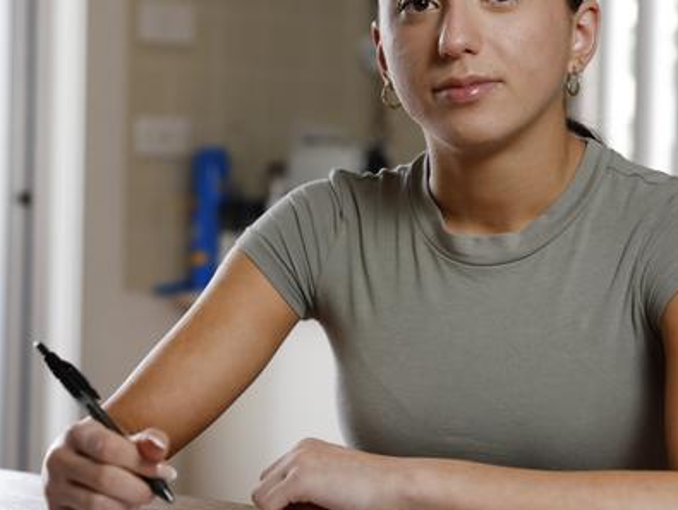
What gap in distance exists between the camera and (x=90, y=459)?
1.22 m

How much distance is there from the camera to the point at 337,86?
176 inches

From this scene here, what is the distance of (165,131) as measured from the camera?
13.7 ft

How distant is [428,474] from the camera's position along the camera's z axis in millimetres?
1232

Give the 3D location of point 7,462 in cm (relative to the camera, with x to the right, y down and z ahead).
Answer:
(-81, 51, 415)

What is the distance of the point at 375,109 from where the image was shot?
4.53 meters

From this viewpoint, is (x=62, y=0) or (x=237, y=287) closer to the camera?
(x=237, y=287)

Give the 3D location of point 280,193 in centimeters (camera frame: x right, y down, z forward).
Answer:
(-14, -15, 406)

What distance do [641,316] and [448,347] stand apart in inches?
7.2

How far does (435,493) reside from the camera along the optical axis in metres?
1.22

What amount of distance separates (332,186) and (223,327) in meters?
0.20

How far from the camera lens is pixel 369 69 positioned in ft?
14.7

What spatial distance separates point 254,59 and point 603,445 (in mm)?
2907

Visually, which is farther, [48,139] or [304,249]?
[48,139]

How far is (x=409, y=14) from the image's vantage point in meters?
1.52

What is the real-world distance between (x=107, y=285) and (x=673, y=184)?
8.68 ft

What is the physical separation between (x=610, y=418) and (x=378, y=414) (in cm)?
22

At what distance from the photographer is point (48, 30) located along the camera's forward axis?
4147mm

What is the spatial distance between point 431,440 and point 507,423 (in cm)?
8

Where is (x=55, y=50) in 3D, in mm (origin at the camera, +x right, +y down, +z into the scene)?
(-699, -505, 4144)

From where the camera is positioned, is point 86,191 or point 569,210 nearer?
point 569,210
